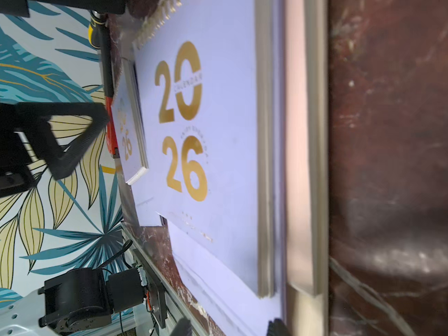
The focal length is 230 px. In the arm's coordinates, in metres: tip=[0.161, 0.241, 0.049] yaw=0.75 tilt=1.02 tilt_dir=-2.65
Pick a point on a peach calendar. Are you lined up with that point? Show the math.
Peach calendar: pixel (298, 209)
Going straight down, the gripper lands at: (279, 305)
Gap right in the image ≈ 0.006 m
Gap up in the image ≈ 0.046 m
Image right, in the arm's axes = (cos(yaw), sin(yaw)) = (cos(0.75), sin(0.75)) = (0.732, 0.682)
Image up, in the arm's axes = (-sin(yaw), cos(yaw)) = (-0.682, 0.732)
Move = gap right × image right + gap up × image up = 0.006 × (0.732, 0.682) + 0.046 × (-0.682, 0.732) = (-0.027, 0.038) m
Goal = tip + move = (0.161, 0.241) + (-0.027, 0.038) = (0.134, 0.279) m
Length of the move = √((-0.027)² + 0.038²) = 0.047 m
Lined up (within 0.02 m)? 0.047 ≥ 0.02, so no
